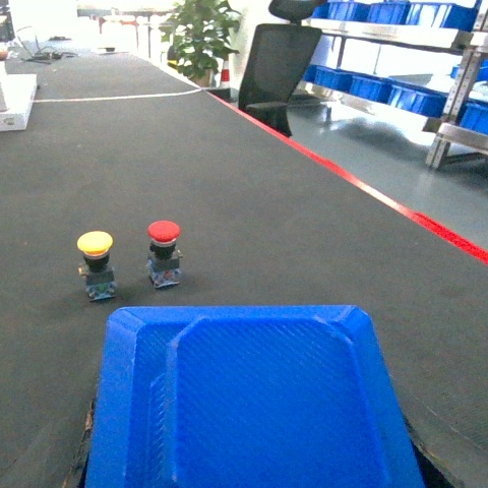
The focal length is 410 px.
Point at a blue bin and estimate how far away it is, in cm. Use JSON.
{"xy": [266, 397], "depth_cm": 6.5}
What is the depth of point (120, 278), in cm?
52.5
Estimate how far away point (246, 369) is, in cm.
6.7
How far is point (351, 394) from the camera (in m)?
0.07
